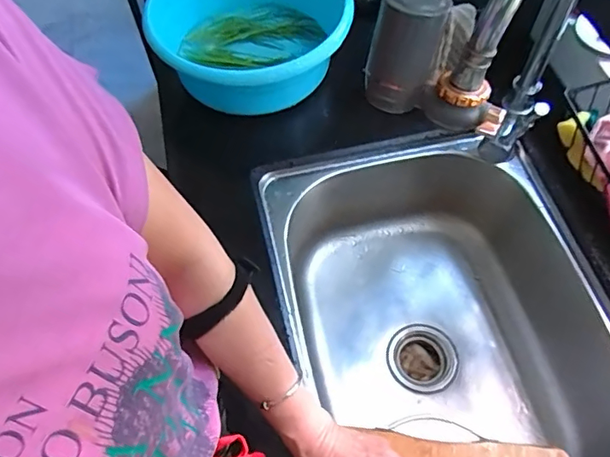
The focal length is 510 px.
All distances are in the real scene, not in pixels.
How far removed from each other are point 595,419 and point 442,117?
757mm

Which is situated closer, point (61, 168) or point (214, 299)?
point (61, 168)

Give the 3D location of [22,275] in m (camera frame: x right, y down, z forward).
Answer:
(-0.121, 0.020, 0.212)

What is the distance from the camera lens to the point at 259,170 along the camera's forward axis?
0.775m

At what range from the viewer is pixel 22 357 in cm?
20.8

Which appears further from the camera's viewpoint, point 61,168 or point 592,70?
point 592,70

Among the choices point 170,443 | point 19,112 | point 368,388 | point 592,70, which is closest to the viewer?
point 19,112

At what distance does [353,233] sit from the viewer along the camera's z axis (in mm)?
915

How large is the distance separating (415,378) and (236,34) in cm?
66.5

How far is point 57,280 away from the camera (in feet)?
0.739

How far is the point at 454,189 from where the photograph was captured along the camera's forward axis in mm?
891

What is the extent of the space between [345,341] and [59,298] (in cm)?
67.3

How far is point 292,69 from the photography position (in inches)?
28.32

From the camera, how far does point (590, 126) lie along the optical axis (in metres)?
0.565

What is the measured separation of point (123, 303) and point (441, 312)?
2.318ft

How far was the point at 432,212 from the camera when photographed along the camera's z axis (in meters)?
0.929

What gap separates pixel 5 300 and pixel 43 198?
51 millimetres

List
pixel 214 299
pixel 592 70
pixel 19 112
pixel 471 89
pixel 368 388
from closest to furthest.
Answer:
pixel 19 112
pixel 214 299
pixel 471 89
pixel 592 70
pixel 368 388

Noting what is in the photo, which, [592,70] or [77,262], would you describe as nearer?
[77,262]

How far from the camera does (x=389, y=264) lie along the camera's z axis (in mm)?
914

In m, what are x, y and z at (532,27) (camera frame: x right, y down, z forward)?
(0.354, -0.312, 0.825)

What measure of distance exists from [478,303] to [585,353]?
0.259 m

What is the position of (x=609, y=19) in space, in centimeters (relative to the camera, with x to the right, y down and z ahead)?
(35.8, -24.6, 62.8)
